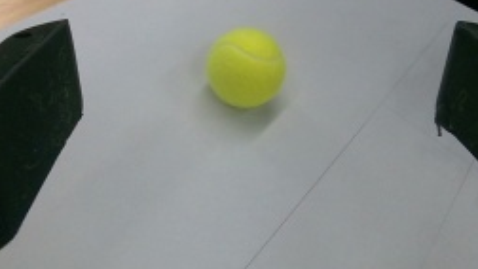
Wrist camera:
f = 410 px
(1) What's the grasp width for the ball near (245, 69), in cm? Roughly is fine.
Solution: Approximately 6 cm.
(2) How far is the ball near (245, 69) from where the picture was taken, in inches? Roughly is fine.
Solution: Approximately 13 in.
